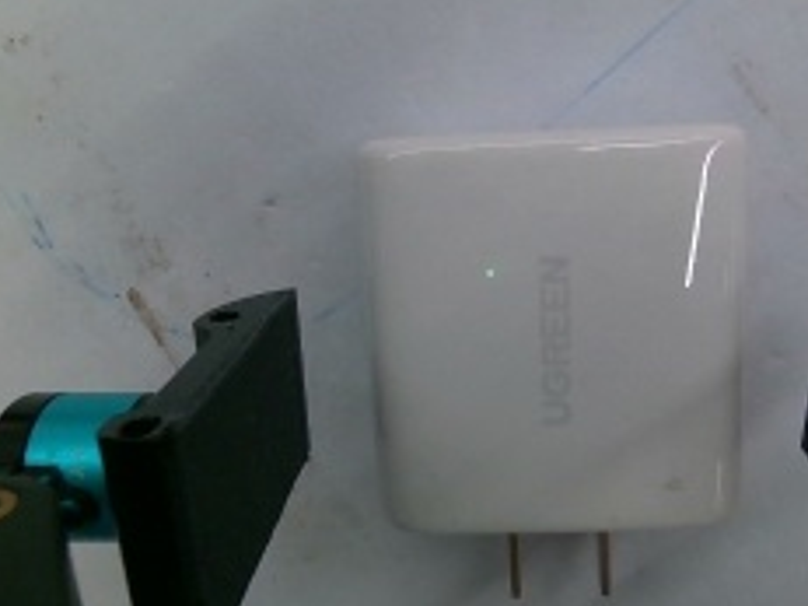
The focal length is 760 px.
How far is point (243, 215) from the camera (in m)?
0.116
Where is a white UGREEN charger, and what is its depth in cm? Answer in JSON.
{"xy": [554, 236], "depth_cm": 8.7}
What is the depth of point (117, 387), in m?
0.122
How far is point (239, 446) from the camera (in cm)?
7.9
